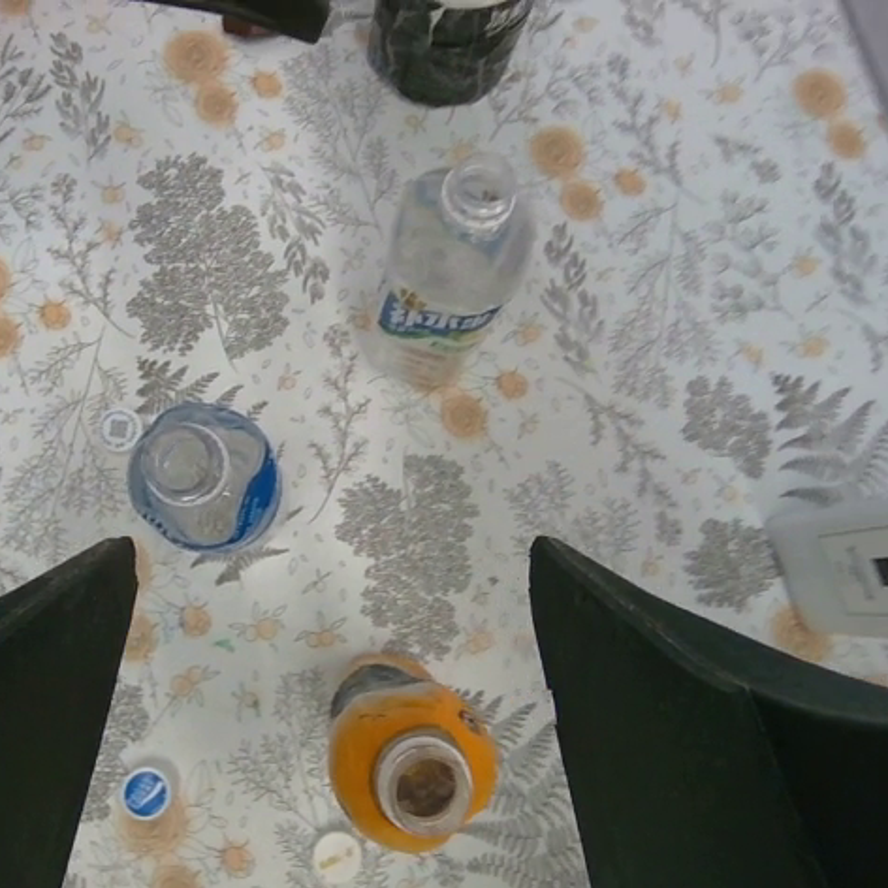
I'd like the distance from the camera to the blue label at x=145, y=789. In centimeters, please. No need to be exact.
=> 42 cm, roughly.
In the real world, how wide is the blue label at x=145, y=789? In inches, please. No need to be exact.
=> Around 1 in across.
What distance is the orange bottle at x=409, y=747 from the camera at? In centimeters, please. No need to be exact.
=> It's 25 cm away.
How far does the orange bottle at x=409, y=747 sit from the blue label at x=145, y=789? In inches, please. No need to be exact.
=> 9 in or so.
